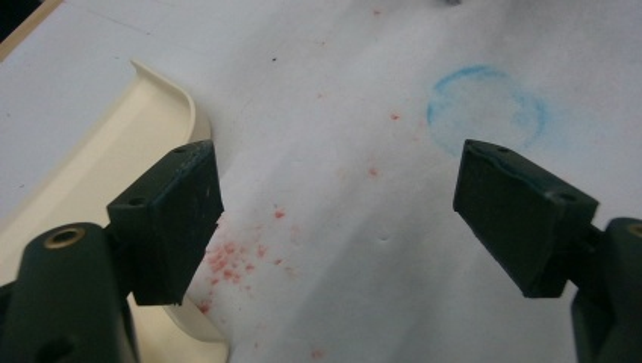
viewer distance to the spot at pixel 430,274 (m): 0.119
depth to the spot at pixel 47,138 (m): 0.227
more distant of the spot at pixel 297,247 / the spot at pixel 132,251: spot at pixel 297,247
